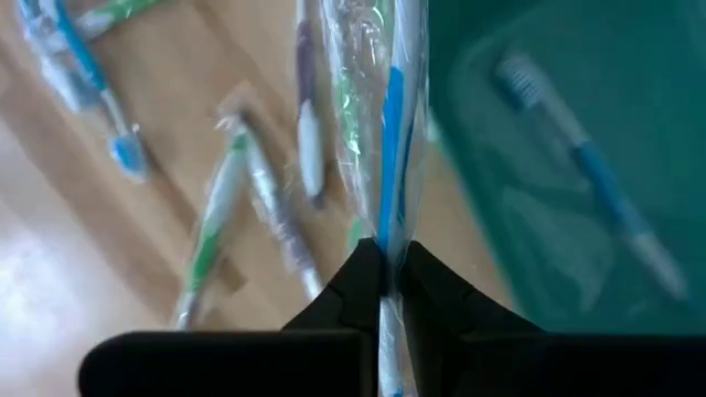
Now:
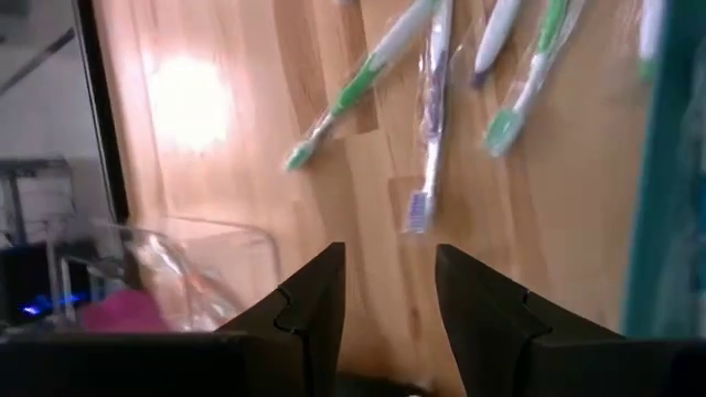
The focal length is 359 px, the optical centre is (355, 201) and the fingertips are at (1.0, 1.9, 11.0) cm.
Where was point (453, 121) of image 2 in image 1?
[315, 245]
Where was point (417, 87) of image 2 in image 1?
[264, 229]
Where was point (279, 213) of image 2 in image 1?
out of view
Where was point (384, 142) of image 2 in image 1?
[259, 292]
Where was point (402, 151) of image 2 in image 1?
[281, 292]
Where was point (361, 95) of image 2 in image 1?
[213, 258]
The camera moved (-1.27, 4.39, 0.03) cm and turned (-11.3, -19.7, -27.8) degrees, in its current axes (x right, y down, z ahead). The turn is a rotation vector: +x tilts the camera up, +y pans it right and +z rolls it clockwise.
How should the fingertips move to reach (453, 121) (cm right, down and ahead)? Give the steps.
Match in image 1: (315, 245)
Lens distortion: small
Corrected for the turn = (315, 245) rotated by (11.3, 19.7, 27.8) degrees = (436, 182)
Disparity in y = 182 - 121 = 61 px
Pixels from centre = 182 - 201 = -19 px
Depth = (focal length · move down - pixels from centre · move ahead) / disparity = (359 · 4.39 - (-19) · 0.03) / 61 = (1576.01 - (-0.57)) / 61 = 1576.58 / 61 = 25.8 cm
Right of the camera = (x - centre x) · depth / focal length = (453 - 355) · 25.8 / 359 = 7.0 cm
Down from the camera = (y - centre y) · depth / focal length = (121 - 201) · 25.8 / 359 = -5.7 cm
From the fingertips = (right, down, depth) - fingertips = (7.0, -5.7, 25.8) - (1.0, 1.9, 11.0) = (6.0, -7.6, 14.8) cm
Between the fingers? no
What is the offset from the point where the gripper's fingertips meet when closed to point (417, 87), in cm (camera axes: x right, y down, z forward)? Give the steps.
Match in image 1: (264, 229)
Lens distortion: small
Corrected for the turn = (264, 229) rotated by (11.3, 19.7, 27.8) degrees = (399, 145)
Disparity in y = 145 - 87 = 58 px
Pixels from centre = 145 - 201 = -56 px
Depth = (focal length · move down - pixels from centre · move ahead) / disparity = (359 · 4.39 - (-56) · 0.03) / 58 = (1576.01 - (-1.68)) / 58 = 1577.69 / 58 = 27.2 cm
Right of the camera = (x - centre x) · depth / focal length = (417 - 355) · 27.2 / 359 = 4.7 cm
Down from the camera = (y - centre y) · depth / focal length = (87 - 201) · 27.2 / 359 = -8.6 cm
From the fingertips = (right, down, depth) - fingertips = (4.7, -8.6, 27.2) - (1.0, 1.9, 11.0) = (3.7, -10.5, 16.2) cm
Between the fingers? no
